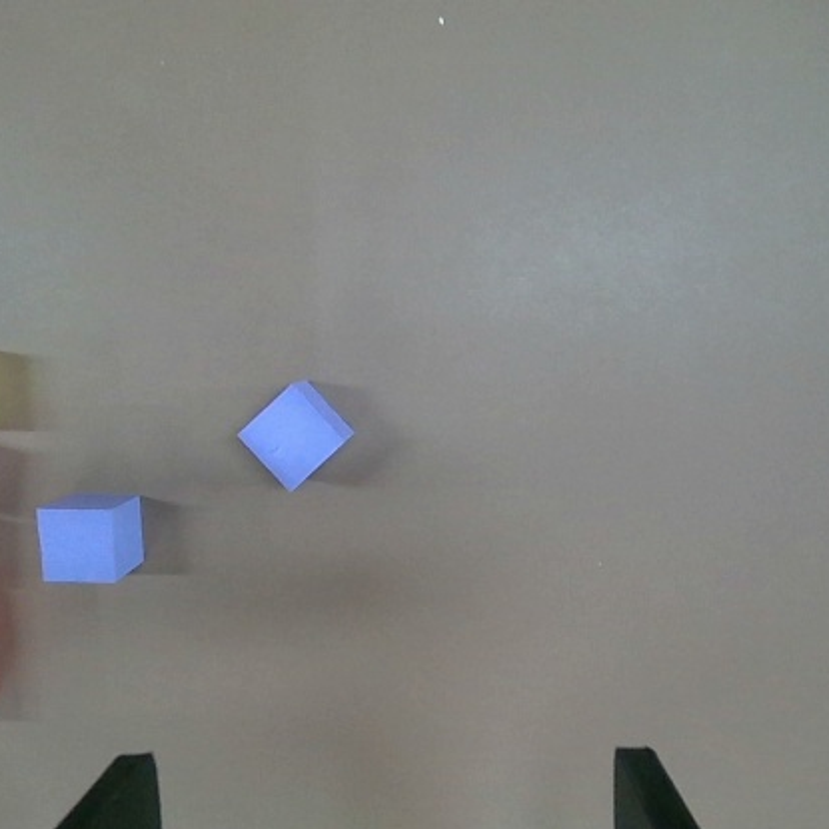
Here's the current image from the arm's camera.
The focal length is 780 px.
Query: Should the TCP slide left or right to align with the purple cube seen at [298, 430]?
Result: Left.
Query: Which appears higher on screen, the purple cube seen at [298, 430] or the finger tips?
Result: The purple cube seen at [298, 430].
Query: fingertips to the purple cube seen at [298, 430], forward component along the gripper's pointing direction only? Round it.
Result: ~44 centimeters.
